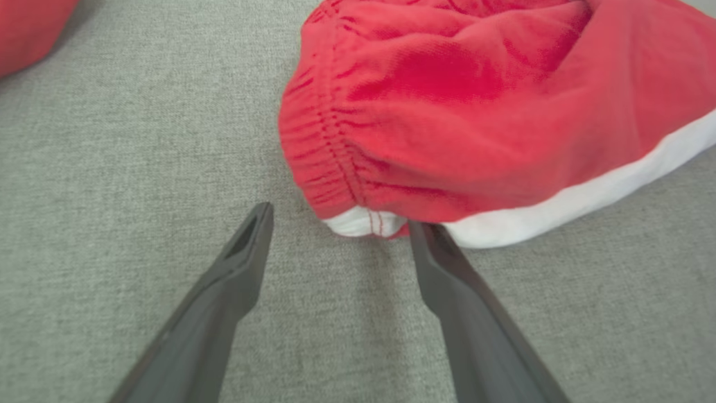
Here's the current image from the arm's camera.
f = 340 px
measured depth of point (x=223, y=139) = 12.9 cm
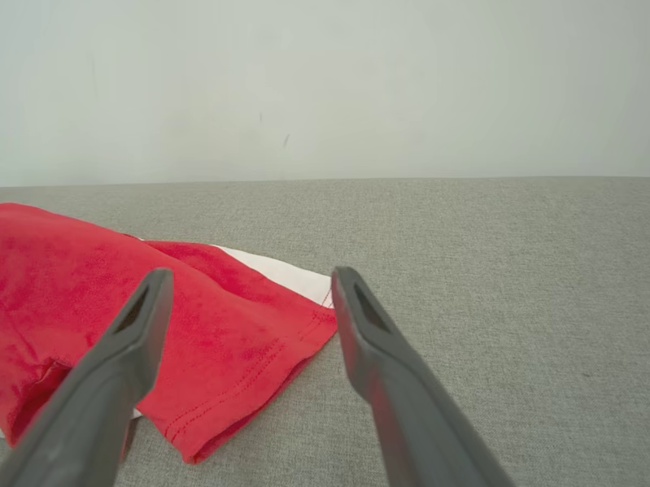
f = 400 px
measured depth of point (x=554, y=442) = 20.7 cm
